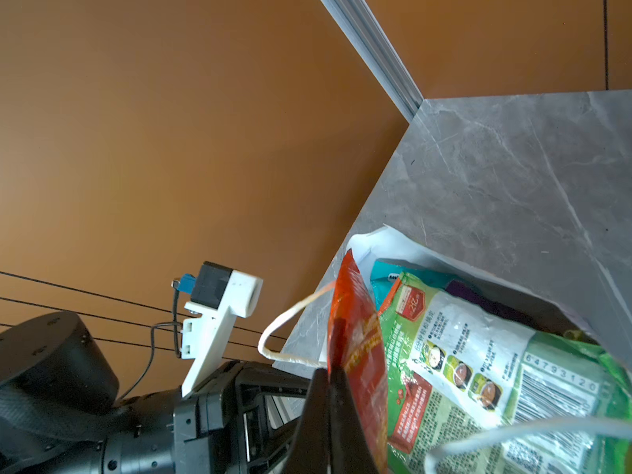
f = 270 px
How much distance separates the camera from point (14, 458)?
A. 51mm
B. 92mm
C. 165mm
C. 165mm
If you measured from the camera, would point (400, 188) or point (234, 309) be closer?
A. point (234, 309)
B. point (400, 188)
A. point (234, 309)
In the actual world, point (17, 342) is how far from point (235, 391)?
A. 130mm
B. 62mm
A. 130mm
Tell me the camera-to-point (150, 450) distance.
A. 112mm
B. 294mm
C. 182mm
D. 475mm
C. 182mm
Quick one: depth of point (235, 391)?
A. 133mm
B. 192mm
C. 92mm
B. 192mm
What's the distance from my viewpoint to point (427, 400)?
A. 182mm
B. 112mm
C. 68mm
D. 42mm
A. 182mm
